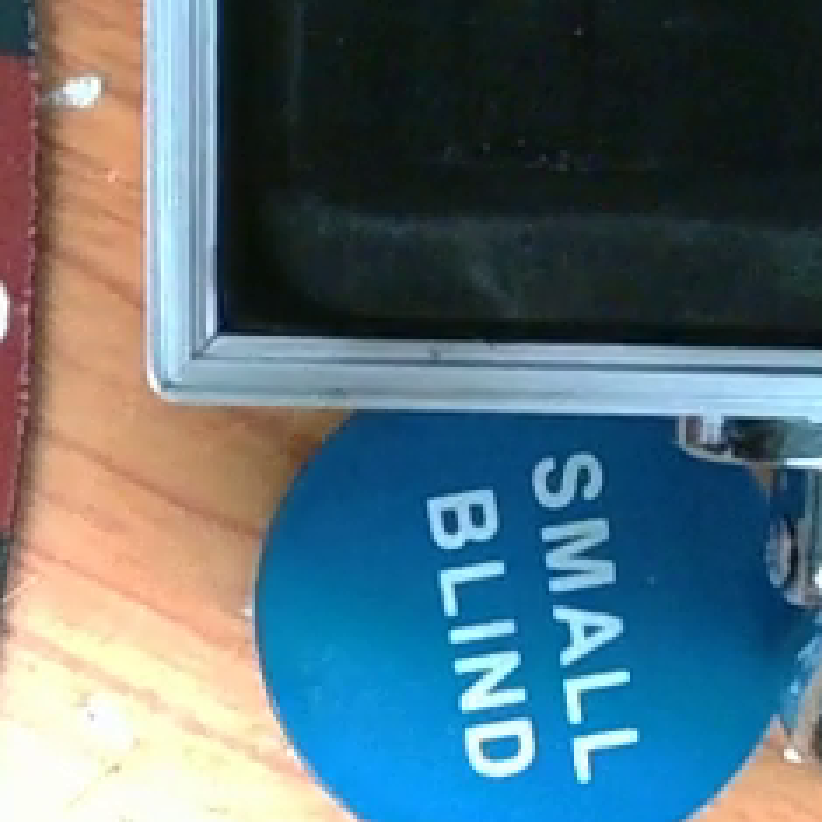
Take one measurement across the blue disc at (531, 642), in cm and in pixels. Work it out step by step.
Actual span ≈ 4.8 cm
Opposite edges: (256, 637), (787, 648)
Span in the image = √((787 − 256)² + (648 − 637)²) = 531 px
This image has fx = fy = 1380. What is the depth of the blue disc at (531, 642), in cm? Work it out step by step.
Distance from the camera = focal length × actual span ÷ span in the image = 1380 × 4.8 ÷ 531 = 12.5 cm
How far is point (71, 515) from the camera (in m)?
0.128
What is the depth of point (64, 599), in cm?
12.9
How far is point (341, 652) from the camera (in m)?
0.125
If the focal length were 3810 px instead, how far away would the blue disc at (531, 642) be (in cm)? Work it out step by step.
Distance from the camera = focal length × actual span ÷ span in the image = 3810 × 4.8 ÷ 531 = 34.4 cm
